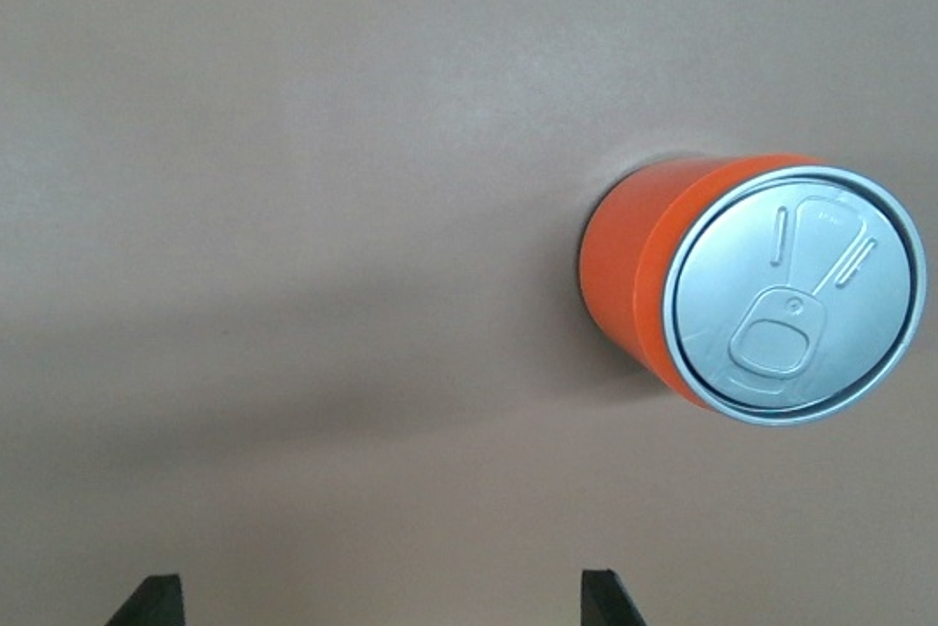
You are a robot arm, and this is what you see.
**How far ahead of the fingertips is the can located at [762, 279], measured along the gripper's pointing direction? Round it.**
10in

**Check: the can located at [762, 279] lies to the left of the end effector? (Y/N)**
N

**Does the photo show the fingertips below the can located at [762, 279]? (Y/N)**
Y

